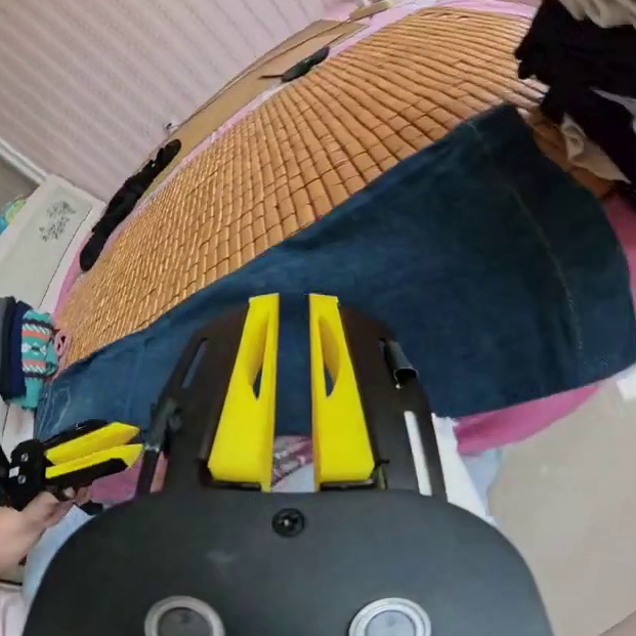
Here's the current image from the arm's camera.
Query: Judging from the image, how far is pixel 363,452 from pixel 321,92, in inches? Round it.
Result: roughly 26 in
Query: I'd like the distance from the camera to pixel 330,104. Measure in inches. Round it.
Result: roughly 17 in
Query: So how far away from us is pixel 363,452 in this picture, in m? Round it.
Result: roughly 0.06 m
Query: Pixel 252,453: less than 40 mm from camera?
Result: nope
